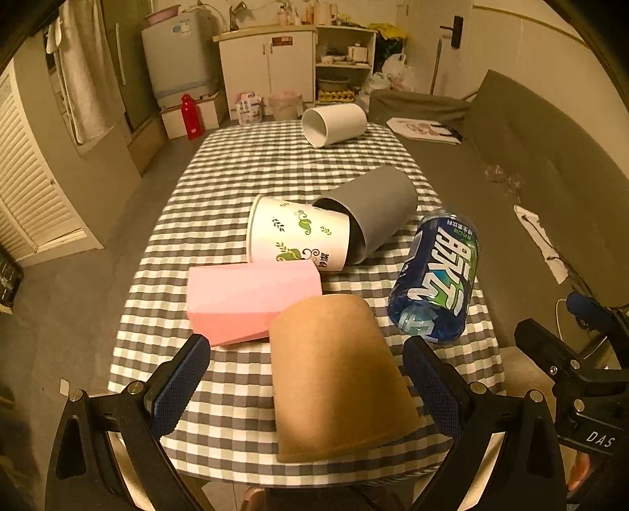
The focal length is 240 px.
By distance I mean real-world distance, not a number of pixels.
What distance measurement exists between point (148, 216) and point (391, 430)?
1333 millimetres

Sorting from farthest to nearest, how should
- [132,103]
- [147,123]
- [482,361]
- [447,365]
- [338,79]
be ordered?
[338,79] → [147,123] → [132,103] → [482,361] → [447,365]

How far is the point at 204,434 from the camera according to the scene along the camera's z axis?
0.480 ft

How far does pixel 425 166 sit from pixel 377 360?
0.825 meters

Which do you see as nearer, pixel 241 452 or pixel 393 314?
pixel 241 452

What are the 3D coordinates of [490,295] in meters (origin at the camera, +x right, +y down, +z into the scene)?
(0.438, 0.063, 0.447)

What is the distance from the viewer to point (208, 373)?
0.584ft

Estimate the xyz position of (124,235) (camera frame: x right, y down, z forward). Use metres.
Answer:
(-0.923, -0.170, 0.977)

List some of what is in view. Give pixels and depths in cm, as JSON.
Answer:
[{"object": "brown paper cup", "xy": [334, 377], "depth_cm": 10.3}, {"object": "pink box", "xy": [248, 302], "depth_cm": 15.9}, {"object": "grey cup", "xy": [374, 208], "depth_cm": 19.9}, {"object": "blue bottle", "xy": [436, 279], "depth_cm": 15.3}, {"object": "white leaf-printed paper cup", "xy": [299, 239], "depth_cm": 19.1}, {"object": "checked tablecloth", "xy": [236, 184], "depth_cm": 32.1}]

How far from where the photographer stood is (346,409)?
94 mm

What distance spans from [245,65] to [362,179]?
1.883 m

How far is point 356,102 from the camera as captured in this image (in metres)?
1.644

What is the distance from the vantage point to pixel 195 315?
0.148 metres

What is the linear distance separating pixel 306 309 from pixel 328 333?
1.8 cm

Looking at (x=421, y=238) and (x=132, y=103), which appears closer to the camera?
(x=421, y=238)

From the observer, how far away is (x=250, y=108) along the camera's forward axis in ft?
4.995

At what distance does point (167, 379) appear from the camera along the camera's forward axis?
2.74 inches

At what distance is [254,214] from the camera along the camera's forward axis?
18.7cm
